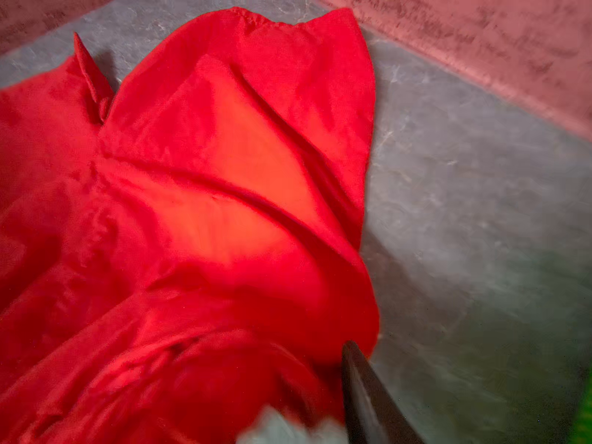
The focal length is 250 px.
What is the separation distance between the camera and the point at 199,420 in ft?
0.201

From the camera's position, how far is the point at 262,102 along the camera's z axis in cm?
25.6

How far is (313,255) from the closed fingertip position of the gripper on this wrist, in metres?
0.094

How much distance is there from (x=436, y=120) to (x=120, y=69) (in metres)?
0.446

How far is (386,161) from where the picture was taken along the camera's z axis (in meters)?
0.260

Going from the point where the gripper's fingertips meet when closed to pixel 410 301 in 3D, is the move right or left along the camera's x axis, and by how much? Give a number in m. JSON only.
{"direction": "right", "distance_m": 0.095}

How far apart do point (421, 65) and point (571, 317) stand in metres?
0.283

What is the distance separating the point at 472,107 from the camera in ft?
0.918

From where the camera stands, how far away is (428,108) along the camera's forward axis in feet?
0.932

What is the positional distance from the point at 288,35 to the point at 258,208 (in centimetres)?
21.8

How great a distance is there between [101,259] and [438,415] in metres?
0.277

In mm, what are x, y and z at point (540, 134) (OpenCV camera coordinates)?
(249, -84, 258)

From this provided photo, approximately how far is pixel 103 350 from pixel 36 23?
0.608 meters

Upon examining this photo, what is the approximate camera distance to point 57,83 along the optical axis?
0.291 m

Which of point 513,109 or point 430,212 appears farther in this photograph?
point 513,109

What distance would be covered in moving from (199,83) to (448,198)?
0.278 meters

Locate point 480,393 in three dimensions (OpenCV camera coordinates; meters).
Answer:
(0.126, 0.110, 0.176)

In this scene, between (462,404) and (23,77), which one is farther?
(23,77)

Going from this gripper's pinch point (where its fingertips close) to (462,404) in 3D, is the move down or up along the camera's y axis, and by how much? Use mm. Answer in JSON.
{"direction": "down", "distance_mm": 68}

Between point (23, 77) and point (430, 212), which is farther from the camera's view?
point (23, 77)

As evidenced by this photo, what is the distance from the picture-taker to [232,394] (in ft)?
0.279

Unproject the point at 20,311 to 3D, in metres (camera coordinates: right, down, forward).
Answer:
(-0.211, 0.064, 0.185)

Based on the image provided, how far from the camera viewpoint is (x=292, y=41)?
0.947 feet

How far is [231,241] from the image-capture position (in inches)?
7.58

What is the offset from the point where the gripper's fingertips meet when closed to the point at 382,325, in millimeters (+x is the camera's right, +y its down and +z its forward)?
(71, 27, 103)

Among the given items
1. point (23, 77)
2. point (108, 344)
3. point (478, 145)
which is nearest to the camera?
point (108, 344)

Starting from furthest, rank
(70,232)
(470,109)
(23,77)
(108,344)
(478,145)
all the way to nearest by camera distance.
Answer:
(23,77) → (470,109) → (478,145) → (70,232) → (108,344)
